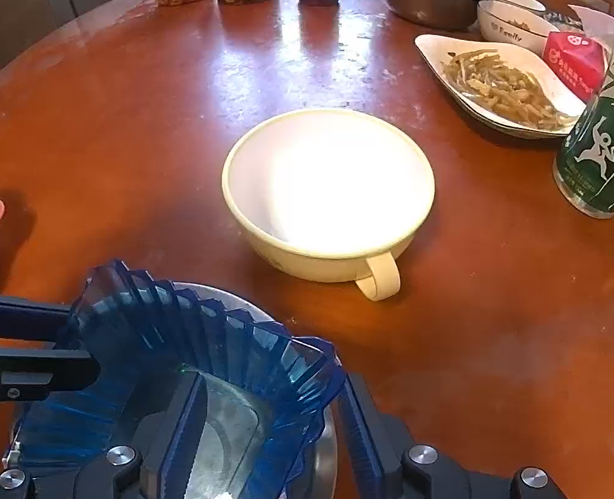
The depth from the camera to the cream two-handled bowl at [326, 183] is 9 inches.
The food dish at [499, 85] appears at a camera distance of 12 inches.
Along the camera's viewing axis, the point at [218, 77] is 14 inches out.
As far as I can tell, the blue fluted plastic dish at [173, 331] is 6 inches from the camera.
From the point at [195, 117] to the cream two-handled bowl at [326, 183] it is 6 inches.
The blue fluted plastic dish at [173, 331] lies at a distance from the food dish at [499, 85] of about 14 inches.
